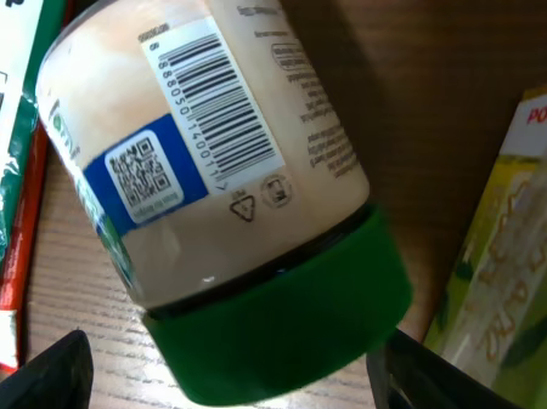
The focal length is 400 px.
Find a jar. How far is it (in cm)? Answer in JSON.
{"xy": [190, 117], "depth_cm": 7.1}
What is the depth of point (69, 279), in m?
0.153
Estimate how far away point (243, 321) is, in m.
0.073
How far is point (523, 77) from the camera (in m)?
0.118
